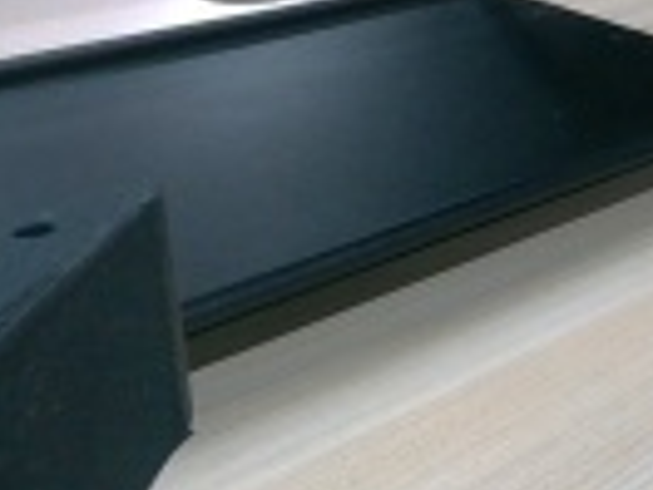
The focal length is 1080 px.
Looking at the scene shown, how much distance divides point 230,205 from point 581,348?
0.347 ft

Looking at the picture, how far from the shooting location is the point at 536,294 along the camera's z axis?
26.3cm

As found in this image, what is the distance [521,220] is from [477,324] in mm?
50

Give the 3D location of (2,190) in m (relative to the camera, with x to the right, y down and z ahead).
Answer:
(-0.085, -0.016, 0.325)

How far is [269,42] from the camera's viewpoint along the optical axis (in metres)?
0.422

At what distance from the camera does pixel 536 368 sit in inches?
9.35

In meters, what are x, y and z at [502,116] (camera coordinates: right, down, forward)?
(0.055, -0.040, 0.336)

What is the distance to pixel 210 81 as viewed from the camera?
38.6 centimetres

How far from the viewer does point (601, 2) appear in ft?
1.570

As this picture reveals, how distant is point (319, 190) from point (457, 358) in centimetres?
7.6

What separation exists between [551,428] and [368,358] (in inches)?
1.88

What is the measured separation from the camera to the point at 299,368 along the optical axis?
25.0 centimetres

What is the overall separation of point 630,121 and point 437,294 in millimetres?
97

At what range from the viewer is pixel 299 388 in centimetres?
24.3

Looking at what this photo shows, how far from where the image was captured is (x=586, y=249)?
27.7cm

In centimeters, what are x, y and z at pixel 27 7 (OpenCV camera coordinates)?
(-13.2, -11.0, 53.1)

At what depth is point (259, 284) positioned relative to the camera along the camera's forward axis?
0.254 metres
